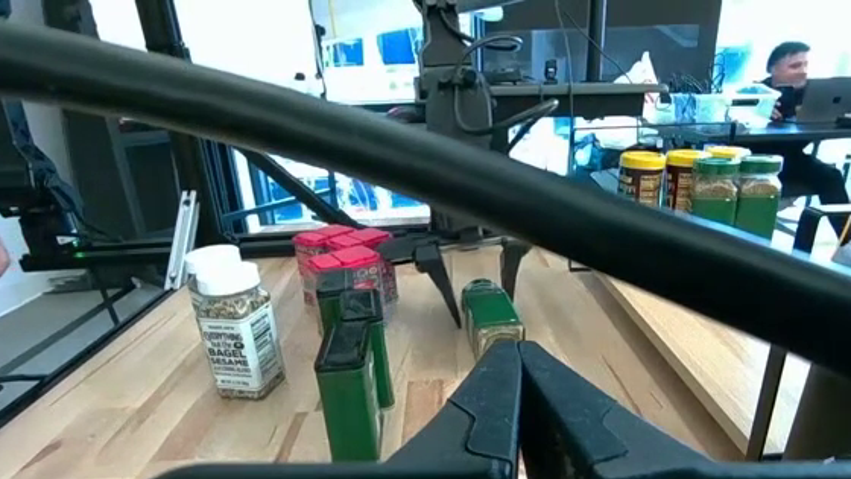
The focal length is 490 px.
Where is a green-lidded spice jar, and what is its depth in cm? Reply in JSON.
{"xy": [716, 169], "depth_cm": 50.8}
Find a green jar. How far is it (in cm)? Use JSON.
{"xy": [760, 187], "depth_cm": 50.5}
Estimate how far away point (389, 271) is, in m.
0.54
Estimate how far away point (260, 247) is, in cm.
75.8
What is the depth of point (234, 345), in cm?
38.5
